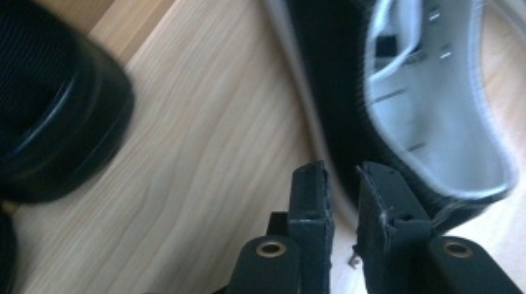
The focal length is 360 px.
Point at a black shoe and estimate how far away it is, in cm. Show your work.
Pixel: (392, 96)
Endpoints: (309, 114), (482, 85)
Span in pixels = sqrt((482 - 309)^2 + (114 - 85)^2) = 175 px
True span: about 7.7 cm
Depth = focal length * true span / span in pixels = 360 * 7.7 / 175 = 15.8 cm
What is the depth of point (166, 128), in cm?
18.9
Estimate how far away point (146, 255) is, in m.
0.18
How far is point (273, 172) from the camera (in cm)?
19.0
